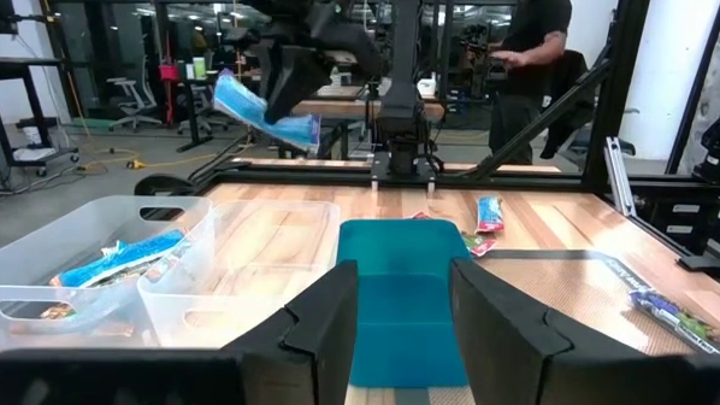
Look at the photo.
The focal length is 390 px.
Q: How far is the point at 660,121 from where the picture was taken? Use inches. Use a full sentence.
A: The z-distance from the camera to the point at 660,121 is 117.6 in.
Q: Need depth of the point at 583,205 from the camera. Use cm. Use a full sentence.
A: The point at 583,205 appears at a camera distance of 66.3 cm.
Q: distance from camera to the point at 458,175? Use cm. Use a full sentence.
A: The range from the camera to the point at 458,175 is 75.3 cm.
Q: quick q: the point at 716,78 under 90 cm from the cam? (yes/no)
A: no
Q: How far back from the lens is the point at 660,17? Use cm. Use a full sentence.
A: The distance from the camera to the point at 660,17 is 300.3 cm.
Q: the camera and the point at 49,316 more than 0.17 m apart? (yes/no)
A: yes
